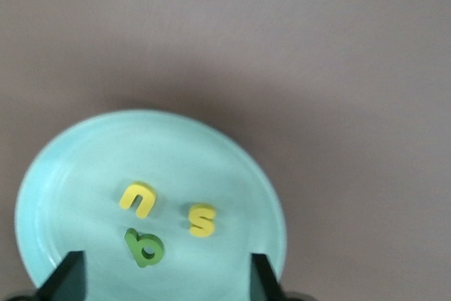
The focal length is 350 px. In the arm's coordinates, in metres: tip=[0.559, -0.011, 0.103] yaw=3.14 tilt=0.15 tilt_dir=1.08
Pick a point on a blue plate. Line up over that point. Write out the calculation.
Blue plate: pixel (167, 206)
Where the gripper would land: (186, 187)
Error right in the image ≈ -0.015 m
Error up in the image ≈ -0.016 m
Image right, in the arm's axes = (cos(yaw), sin(yaw)) = (cos(3.14), sin(3.14)) = (-1.000, 0.002)
Image up, in the arm's axes = (-sin(yaw), cos(yaw)) = (-0.002, -1.000)
Move = error right * image right + error up * image up = -0.015 * (-1.000, 0.002) + (-0.016) * (-0.002, -1.000) = (0.015, 0.016) m
Target = tip + move = (0.559, -0.011) + (0.015, 0.016) = (0.574, 0.005) m
Distance to move = sqrt(0.015^2 + 0.016^2) = 0.022 m
Lined up already (within 0.02 m)? 0.022 >= 0.02, so no
